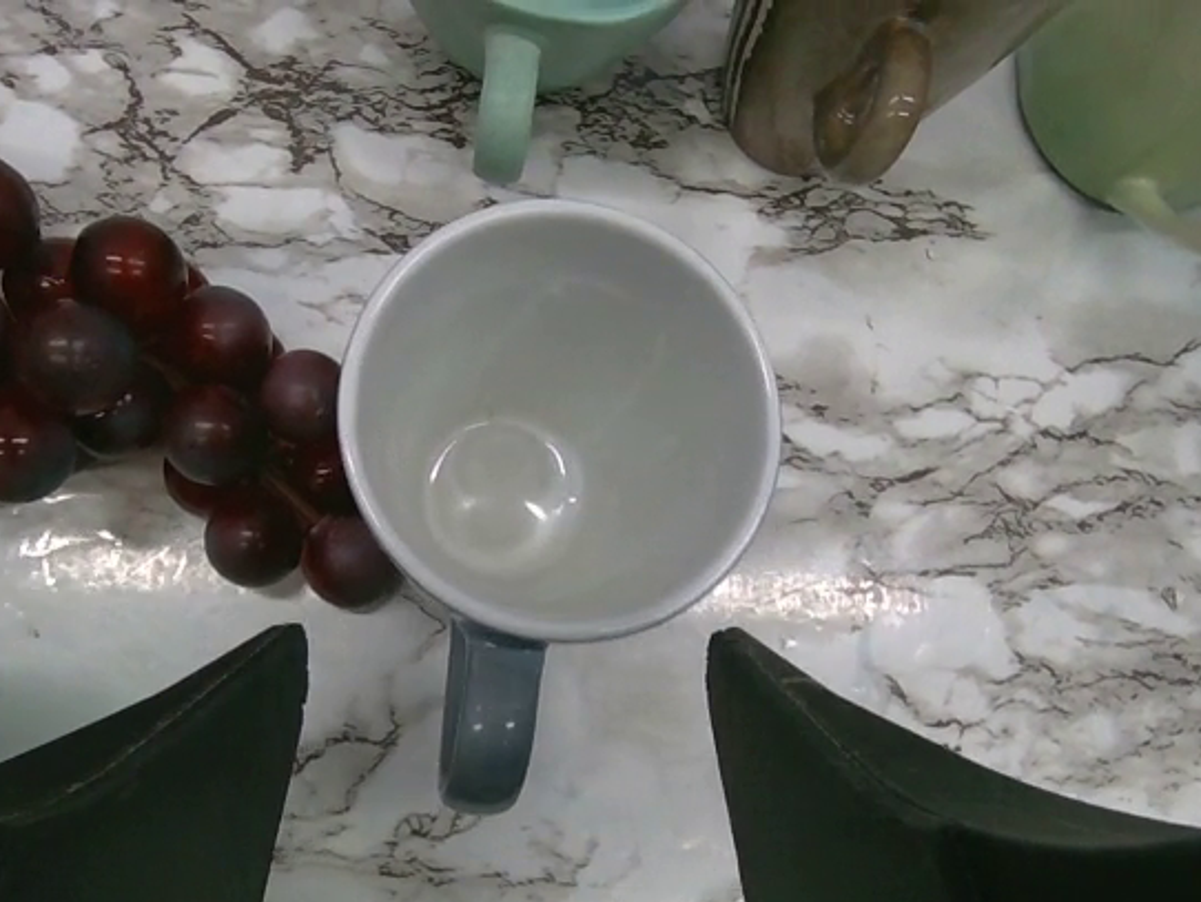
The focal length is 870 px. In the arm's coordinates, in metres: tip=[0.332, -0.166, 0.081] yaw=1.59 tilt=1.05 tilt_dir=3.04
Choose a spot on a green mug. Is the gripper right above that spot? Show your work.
Green mug: pixel (1128, 83)
Where the gripper would land: (505, 651)
Offset right in the picture ~ 0.167 m
Offset up in the picture ~ 0.148 m
Picture right, in the arm's axes = (cos(yaw), sin(yaw)) = (cos(1.59), sin(1.59)) = (-0.019, 1.000)
Picture up, in the arm's axes = (-sin(yaw), cos(yaw)) = (-1.000, -0.019)
Move = offset right * picture right + offset up * picture up = 0.167 * (-0.019, 1.000) + 0.148 * (-1.000, -0.019) = (-0.151, 0.164) m
New position = tip + move = (0.332, -0.166) + (-0.151, 0.164) = (0.181, -0.002) m
Distance to move = sqrt((-0.151)**2 + 0.164**2) = 0.223 m
Lined up (within 0.02 m)? 0.223 >= 0.02, so no
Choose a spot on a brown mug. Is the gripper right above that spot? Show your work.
Brown mug: pixel (834, 83)
Where the gripper would land: (505, 651)
Offset right in the picture ~ 0.073 m
Offset up in the picture ~ 0.124 m
Picture right, in the arm's axes = (cos(yaw), sin(yaw)) = (cos(1.59), sin(1.59)) = (-0.019, 1.000)
Picture up, in the arm's axes = (-sin(yaw), cos(yaw)) = (-1.000, -0.019)
Move = offset right * picture right + offset up * picture up = 0.073 * (-0.019, 1.000) + 0.124 * (-1.000, -0.019) = (-0.125, 0.071) m
New position = tip + move = (0.332, -0.166) + (-0.125, 0.071) = (0.207, -0.095) m
Distance to move = sqrt((-0.125)**2 + 0.071**2) = 0.144 m
Lined up (within 0.02 m)? 0.144 >= 0.02, so no
